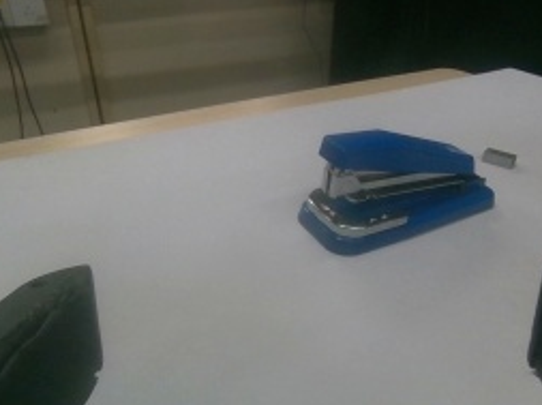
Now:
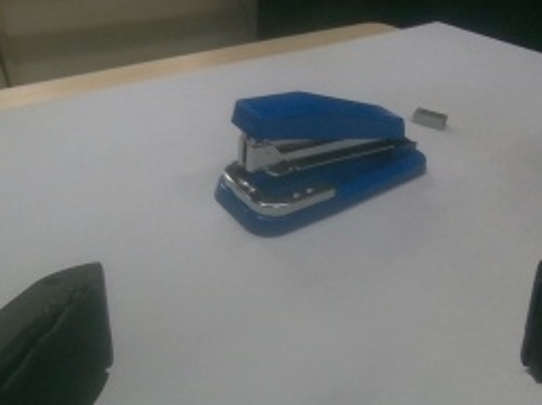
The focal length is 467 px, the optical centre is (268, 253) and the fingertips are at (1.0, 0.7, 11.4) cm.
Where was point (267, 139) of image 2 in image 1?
[349, 170]
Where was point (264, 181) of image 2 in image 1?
[344, 206]
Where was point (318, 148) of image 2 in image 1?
[393, 180]
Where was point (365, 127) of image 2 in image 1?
[437, 162]
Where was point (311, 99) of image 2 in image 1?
[390, 136]
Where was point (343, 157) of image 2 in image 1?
[416, 189]
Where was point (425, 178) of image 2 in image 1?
[493, 211]
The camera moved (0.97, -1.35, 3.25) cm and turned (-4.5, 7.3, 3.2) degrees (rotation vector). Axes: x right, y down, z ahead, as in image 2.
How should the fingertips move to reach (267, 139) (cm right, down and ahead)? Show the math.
Match in image 1: (349, 170)
Lens distortion: small
With the camera's turn undone = (349, 170) rotated by (4.5, -7.3, -3.2) degrees = (284, 130)
Shift in x = 284 - 267 = 17 px
Pixels from centre = 284 - 268 = 16 px
Depth = (focal length × move right - pixels from centre × move ahead) / shift = (467 × 0.97 - 16 × 3.25) / 17 = (452.99 - 52) / 17 = 400.99 / 17 = 23.6 cm
Right of the camera = (x - centre x) × depth / focal length = (267 - 268) × 23.6 / 467 = -0.1 cm
Down from the camera = (y - centre y) × depth / focal length = (139 - 253) × 23.6 / 467 = -5.8 cm
From the fingertips = (right, down, depth) - fingertips = (-0.1, -5.8, 23.6) - (1.0, 0.7, 11.4) = (-1.1, -6.5, 12.2) cm
Between the fingers? no
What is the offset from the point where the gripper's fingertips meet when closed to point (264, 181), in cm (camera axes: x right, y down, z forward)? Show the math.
Match in image 1: (344, 206)
Lens distortion: small
With the camera's turn undone = (344, 206) rotated by (4.5, -7.3, -3.2) degrees = (281, 167)
Shift in x = 281 - 264 = 17 px
Pixels from centre = 281 - 268 = 13 px
Depth = (focal length × move right - pixels from centre × move ahead) / shift = (467 × 0.97 - 13 × 3.25) / 17 = (452.99 - 42.25) / 17 = 410.74 / 17 = 24.2 cm
Right of the camera = (x - centre x) × depth / focal length = (264 - 268) × 24.2 / 467 = -0.2 cm
Down from the camera = (y - centre y) × depth / focal length = (181 - 253) × 24.2 / 467 = -3.7 cm
From the fingertips = (right, down, depth) - fingertips = (-0.2, -3.7, 24.2) - (1.0, 0.7, 11.4) = (-1.2, -4.4, 12.8) cm
Between the fingers? no
